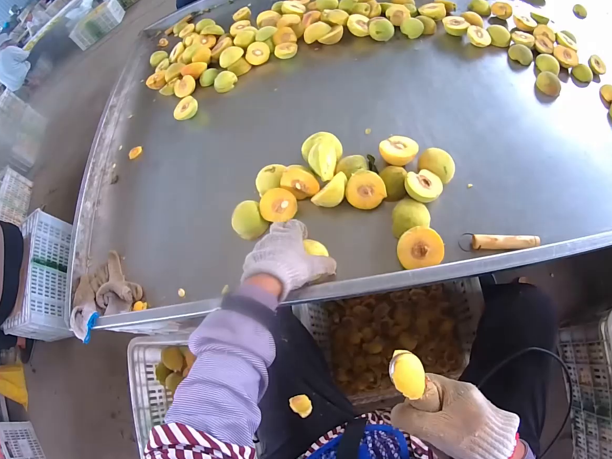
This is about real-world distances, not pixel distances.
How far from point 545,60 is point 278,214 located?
2.281 feet

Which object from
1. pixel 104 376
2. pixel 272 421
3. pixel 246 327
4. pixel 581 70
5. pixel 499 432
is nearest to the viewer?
pixel 499 432

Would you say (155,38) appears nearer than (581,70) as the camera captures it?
No

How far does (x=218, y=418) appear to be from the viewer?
0.257 metres

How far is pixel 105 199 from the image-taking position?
70.2 cm

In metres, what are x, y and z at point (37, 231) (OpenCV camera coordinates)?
(-1.160, -0.024, 1.025)

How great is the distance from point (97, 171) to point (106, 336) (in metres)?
0.629

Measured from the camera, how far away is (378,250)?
51.2 cm

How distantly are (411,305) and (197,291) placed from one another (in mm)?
518

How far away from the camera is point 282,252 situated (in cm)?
40.8

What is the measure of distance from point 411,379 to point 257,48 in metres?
0.765

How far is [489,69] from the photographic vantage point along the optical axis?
0.556 meters

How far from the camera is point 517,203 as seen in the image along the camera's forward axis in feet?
1.476

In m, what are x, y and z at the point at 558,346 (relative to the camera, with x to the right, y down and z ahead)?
(0.715, 0.317, 0.656)

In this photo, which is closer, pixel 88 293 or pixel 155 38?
pixel 88 293

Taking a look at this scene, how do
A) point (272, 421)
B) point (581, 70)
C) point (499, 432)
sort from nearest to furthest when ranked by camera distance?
point (499, 432), point (272, 421), point (581, 70)

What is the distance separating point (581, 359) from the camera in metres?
0.546

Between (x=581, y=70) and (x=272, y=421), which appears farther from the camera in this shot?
(x=581, y=70)

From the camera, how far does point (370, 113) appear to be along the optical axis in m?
0.583

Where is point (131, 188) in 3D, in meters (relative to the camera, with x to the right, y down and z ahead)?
(-0.425, -0.107, 0.696)

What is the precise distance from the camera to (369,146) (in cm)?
55.0

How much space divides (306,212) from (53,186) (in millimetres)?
1841

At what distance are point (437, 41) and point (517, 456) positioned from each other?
79.3 cm
